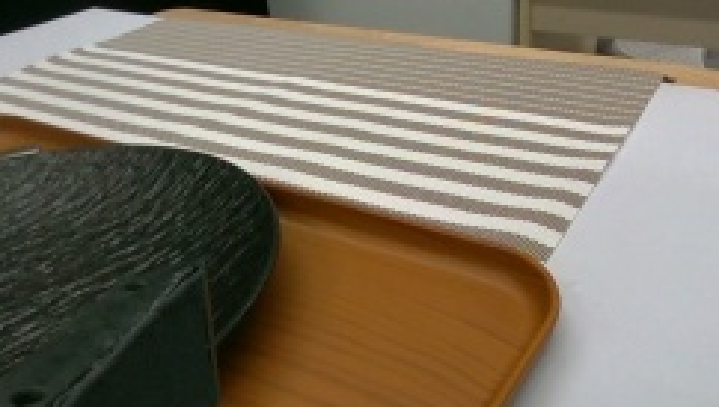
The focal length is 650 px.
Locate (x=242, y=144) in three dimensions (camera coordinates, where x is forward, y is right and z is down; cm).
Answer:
(37.4, -6.4, -3.3)

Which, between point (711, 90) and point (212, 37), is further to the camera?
point (212, 37)

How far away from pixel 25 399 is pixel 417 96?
14.37 inches

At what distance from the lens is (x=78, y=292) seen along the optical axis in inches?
9.83

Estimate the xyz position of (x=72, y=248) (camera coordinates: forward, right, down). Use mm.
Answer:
(275, -115, 19)

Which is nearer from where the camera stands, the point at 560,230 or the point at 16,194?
the point at 560,230

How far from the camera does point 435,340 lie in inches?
8.42

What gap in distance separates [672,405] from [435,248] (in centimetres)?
10.5

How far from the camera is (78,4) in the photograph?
1.348 meters

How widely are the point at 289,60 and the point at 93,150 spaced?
0.206m

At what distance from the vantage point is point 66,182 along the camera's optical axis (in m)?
0.313

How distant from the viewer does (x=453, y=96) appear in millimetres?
407

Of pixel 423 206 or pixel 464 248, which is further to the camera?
pixel 423 206

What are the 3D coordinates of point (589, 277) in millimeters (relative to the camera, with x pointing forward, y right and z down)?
(235, 87, 28)

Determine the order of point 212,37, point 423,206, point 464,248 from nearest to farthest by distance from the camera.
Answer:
point 464,248 < point 423,206 < point 212,37

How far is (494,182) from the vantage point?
0.307 m

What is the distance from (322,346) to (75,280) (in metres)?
0.103

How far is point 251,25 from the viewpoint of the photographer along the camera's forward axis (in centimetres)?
61.3

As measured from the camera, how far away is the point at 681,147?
31.6 cm

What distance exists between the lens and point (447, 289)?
236 mm

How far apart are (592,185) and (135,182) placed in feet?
0.688

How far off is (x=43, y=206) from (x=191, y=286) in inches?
9.50

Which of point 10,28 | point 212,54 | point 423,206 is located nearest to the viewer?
point 423,206
